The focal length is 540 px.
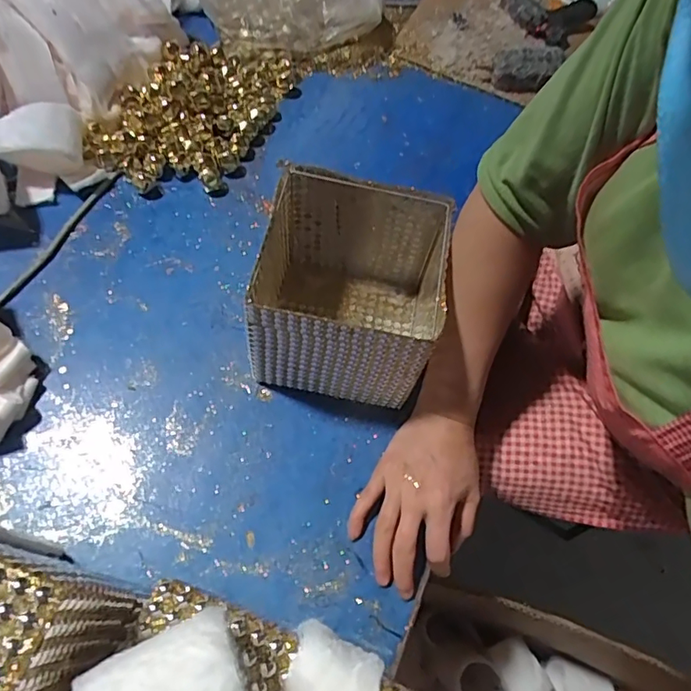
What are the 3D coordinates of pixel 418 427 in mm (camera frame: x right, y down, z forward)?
(70, 79, 518)

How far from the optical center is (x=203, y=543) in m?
0.478

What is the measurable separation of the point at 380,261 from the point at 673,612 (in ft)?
3.620

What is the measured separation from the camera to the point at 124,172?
693mm

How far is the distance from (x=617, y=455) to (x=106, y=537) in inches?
20.02

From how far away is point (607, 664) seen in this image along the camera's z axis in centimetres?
80.2

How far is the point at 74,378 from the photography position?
54.3 centimetres

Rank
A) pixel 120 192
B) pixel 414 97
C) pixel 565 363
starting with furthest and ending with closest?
pixel 414 97 → pixel 120 192 → pixel 565 363

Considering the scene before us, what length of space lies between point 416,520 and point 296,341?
0.188 meters

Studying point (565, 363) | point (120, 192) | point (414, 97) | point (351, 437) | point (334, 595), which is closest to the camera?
point (334, 595)

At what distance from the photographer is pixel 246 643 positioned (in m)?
0.269

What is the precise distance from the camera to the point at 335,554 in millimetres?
483

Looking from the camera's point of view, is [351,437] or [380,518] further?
[351,437]

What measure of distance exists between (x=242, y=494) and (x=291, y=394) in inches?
4.39

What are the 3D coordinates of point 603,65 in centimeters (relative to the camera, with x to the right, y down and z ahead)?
(16.3, -17.7, 34.1)

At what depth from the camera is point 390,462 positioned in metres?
0.507

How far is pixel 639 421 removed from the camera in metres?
0.307

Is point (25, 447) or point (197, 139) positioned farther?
point (197, 139)

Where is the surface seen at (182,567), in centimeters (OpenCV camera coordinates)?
(-14.1, 19.2, 46.7)

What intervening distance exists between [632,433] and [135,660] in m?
0.285

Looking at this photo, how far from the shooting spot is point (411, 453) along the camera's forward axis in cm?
50.6

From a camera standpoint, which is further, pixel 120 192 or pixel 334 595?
pixel 120 192

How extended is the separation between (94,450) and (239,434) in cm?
13.5
